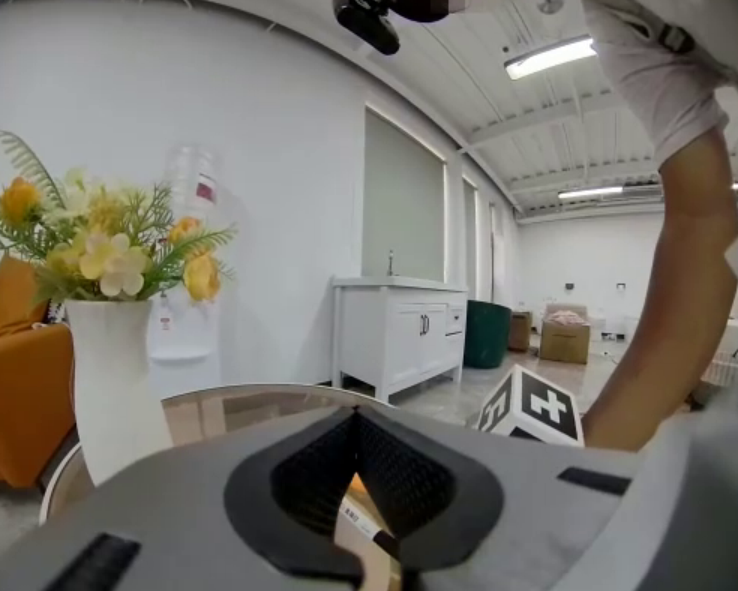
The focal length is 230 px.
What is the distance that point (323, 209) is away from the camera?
4.756 ft

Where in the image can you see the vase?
(120,386)

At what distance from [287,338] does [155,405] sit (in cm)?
119.8

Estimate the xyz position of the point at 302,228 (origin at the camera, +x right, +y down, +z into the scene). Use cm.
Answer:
(-41.6, -42.0, 134.8)

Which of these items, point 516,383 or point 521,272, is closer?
point 516,383

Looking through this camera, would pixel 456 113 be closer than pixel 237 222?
No

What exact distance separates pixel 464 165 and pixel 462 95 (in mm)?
1230

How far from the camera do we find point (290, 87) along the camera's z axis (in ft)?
3.978

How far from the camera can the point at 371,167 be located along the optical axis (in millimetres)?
1840

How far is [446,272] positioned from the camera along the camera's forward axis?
276.8 cm

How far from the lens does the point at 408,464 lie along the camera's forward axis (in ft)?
0.218

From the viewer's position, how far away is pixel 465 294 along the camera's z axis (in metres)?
1.795

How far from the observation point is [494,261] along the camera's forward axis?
155.68 inches

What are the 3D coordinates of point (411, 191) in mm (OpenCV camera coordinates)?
(459, -1096, 2247)

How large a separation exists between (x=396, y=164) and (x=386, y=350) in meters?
1.855

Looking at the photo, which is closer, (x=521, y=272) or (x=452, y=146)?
(x=452, y=146)

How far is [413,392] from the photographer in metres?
1.599

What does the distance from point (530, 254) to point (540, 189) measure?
1534mm
